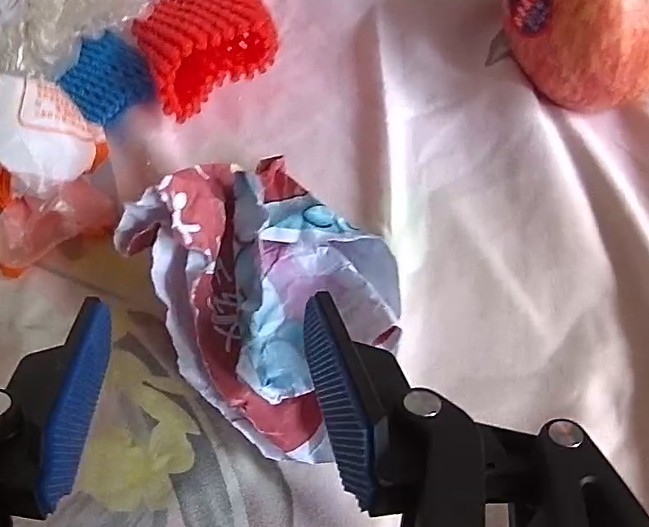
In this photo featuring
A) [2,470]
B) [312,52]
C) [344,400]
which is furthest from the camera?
[312,52]

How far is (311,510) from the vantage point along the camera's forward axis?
13.1cm

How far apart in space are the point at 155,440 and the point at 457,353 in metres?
0.095

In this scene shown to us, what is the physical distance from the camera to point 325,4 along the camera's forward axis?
229 mm

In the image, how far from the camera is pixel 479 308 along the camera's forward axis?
0.161 metres

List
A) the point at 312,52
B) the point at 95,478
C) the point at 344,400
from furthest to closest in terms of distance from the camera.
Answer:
the point at 312,52, the point at 95,478, the point at 344,400

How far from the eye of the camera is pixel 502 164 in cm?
18.7

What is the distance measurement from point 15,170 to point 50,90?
0.031 meters

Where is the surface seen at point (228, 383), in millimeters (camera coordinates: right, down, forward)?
(-25, 33, 135)

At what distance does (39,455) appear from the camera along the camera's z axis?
2.53 inches

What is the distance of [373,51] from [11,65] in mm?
165

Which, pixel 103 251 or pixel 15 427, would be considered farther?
pixel 103 251

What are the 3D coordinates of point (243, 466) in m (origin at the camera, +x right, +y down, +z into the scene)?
(-0.020, 0.059, 0.138)

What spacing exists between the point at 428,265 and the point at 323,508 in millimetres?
84

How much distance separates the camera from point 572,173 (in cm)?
18.2

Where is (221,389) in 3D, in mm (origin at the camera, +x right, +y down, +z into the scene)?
(-27, 35, 135)

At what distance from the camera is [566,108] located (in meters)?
0.196

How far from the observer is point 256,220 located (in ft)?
0.482

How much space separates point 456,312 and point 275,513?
82mm

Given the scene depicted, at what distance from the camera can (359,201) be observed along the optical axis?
0.602ft

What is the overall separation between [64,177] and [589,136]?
0.683 feet

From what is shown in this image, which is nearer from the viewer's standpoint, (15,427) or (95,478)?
(15,427)

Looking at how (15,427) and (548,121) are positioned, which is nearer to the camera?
(15,427)
